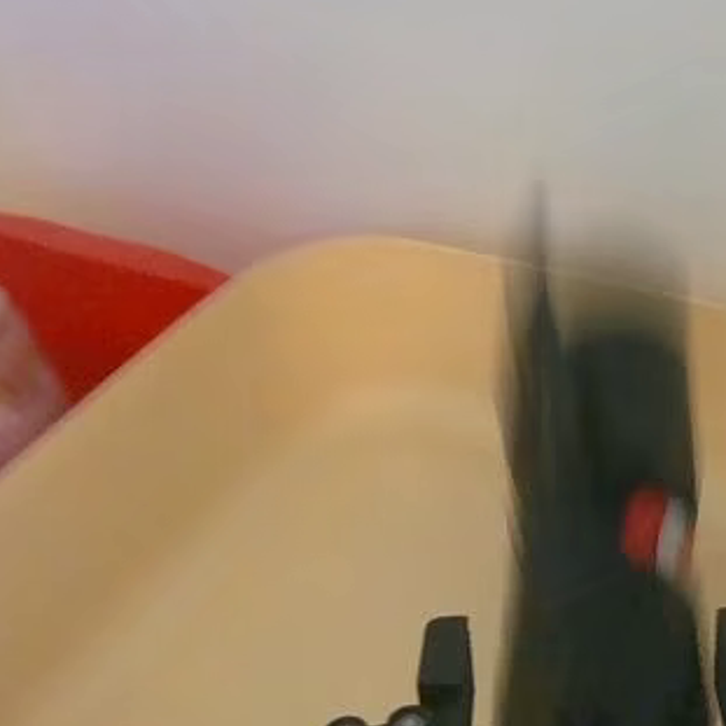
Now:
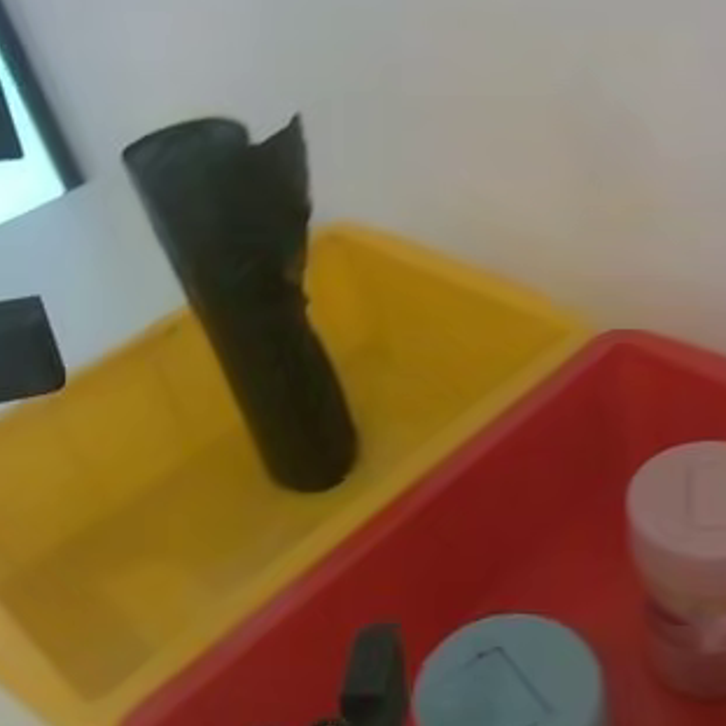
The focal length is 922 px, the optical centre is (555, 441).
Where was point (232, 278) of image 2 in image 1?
out of view
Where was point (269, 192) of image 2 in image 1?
out of view
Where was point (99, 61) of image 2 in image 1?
out of view
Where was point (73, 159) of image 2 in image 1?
out of view
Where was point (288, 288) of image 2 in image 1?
out of view
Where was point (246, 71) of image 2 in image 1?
out of view
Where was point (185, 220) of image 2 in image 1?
out of view
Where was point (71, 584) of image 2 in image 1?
out of view
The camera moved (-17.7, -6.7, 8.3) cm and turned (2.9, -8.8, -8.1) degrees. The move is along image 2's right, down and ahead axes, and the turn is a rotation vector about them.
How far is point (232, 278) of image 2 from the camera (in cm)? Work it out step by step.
Same point in image 1: out of view, so can't triangulate
Depth by eye: about 35.5 cm
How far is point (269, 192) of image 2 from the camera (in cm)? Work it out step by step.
Same point in image 1: out of view, so can't triangulate
Depth by eye: about 34.1 cm
